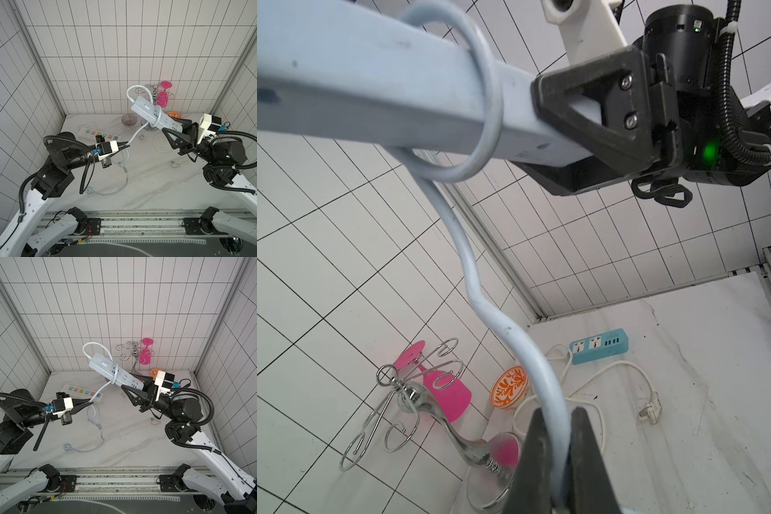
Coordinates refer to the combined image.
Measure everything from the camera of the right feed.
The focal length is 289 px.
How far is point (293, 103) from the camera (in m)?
0.082
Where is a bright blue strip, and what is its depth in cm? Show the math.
Position in the image: (598, 346)
Edge pixels: (573, 354), (628, 338)
Size in pixels = √((628 - 573)² + (354 - 338)²) = 57 px
Physical size ≈ 14.1 cm
Distance from the camera = focal length · physical size / size in pixels = 289 · 14.1 / 57 = 71.5 cm
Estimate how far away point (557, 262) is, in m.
0.893
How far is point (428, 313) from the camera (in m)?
0.700
